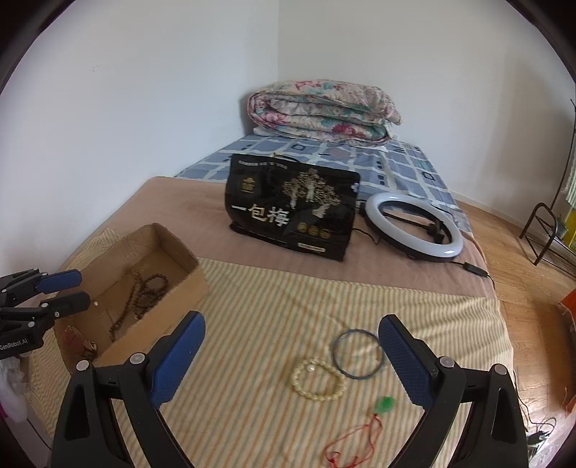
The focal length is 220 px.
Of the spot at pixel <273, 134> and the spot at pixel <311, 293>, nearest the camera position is the spot at pixel <311, 293>.
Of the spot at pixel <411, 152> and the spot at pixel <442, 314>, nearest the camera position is the spot at pixel <442, 314>.
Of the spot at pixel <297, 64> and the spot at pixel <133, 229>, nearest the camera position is the spot at pixel <133, 229>.
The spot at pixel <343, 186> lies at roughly 32.2 cm from the camera.
